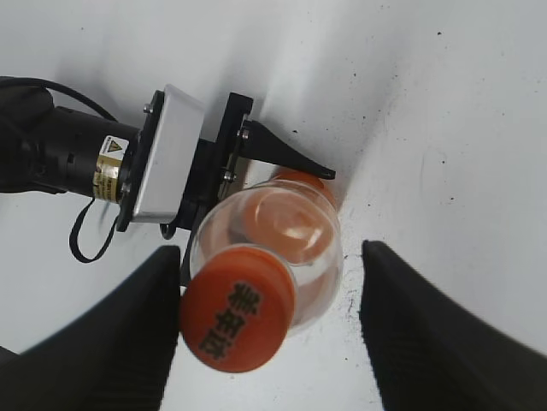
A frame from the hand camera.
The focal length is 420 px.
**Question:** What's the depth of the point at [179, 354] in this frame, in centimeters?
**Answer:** 37.0

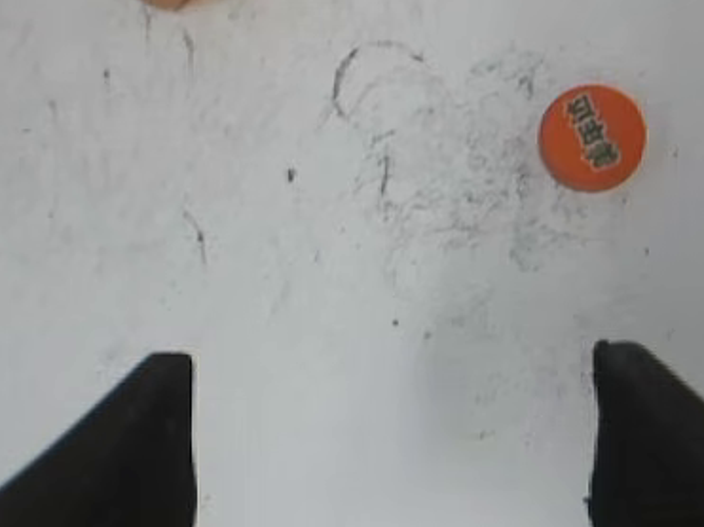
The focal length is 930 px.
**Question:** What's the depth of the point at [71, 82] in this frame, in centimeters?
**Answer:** 29.8

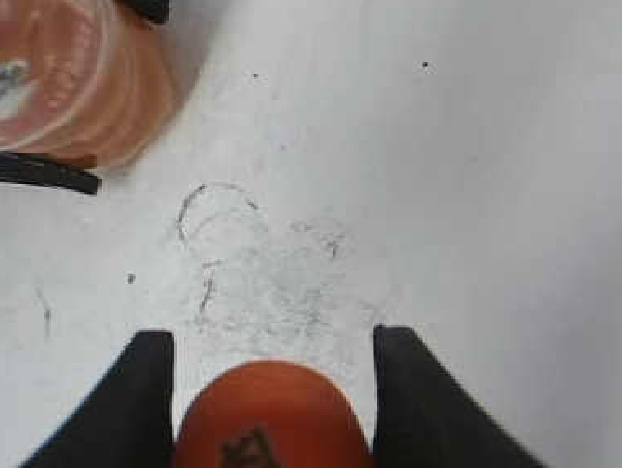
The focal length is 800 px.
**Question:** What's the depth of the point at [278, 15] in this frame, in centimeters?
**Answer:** 29.0

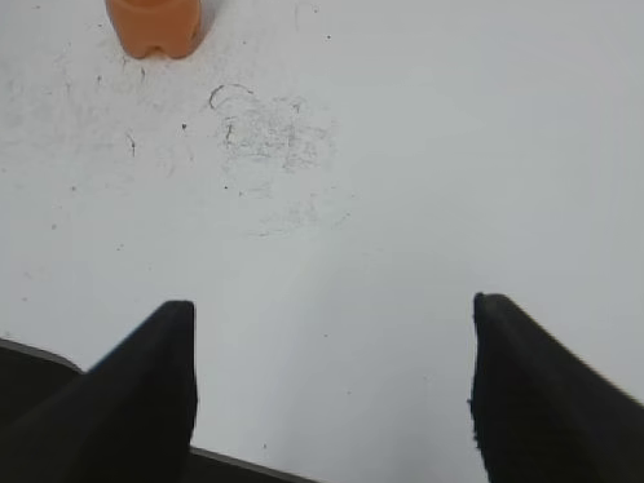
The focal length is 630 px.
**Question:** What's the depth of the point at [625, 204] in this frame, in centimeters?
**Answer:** 40.1

